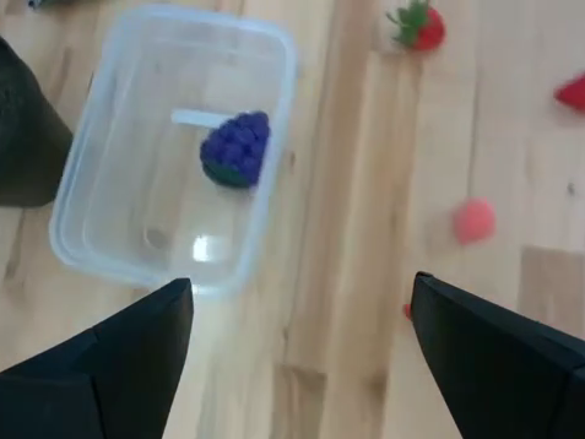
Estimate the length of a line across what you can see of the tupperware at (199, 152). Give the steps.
Actual size ≈ 12.3 cm
Opposite edges: (80, 125), (277, 170)
Size in pixels = sqrt((277 - 80)^2 + (170 - 125)^2) = 202 px
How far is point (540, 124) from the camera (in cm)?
31.2
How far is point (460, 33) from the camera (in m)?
0.330
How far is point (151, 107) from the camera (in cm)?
33.3
